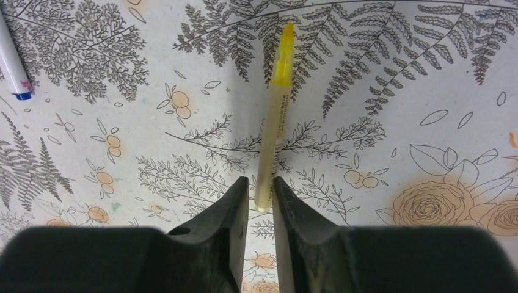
> Suppose the blue-ended pen seen at (13,68) gets bumped leftward in the photo. Does that move it toward the centre?
A) yes
B) no
B
> In a frame centered on the yellow pen seen at (279,93) with image x pointing right, is the x coordinate of the blue-ended pen seen at (13,68) negative or positive?
A) negative
B) positive
A
